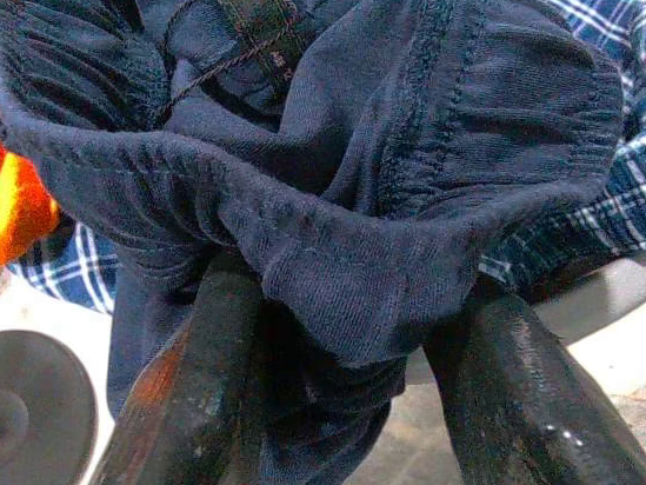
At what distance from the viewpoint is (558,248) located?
16.4 cm

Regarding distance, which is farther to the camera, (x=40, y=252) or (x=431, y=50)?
(x=40, y=252)

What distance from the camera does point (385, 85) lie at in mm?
98

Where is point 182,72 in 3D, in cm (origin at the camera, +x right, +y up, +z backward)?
(-3.4, 4.1, -11.5)

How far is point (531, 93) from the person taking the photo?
0.317 ft

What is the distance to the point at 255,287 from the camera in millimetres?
74

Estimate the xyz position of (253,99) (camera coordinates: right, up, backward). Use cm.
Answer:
(-1.7, 3.6, -11.9)

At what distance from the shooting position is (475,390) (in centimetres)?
6.9

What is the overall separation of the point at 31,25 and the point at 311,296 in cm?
7.8

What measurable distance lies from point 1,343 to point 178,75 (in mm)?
825

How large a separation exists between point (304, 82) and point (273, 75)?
0.020 metres

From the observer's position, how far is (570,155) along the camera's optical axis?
3.67 inches

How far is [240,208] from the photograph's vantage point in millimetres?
70

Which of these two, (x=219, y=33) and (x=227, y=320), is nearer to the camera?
(x=227, y=320)

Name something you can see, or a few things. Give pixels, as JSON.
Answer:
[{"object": "navy garment", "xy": [327, 200]}]

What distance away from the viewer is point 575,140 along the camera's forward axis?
0.094 m

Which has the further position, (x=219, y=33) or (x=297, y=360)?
(x=219, y=33)

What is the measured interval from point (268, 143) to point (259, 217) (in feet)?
0.106
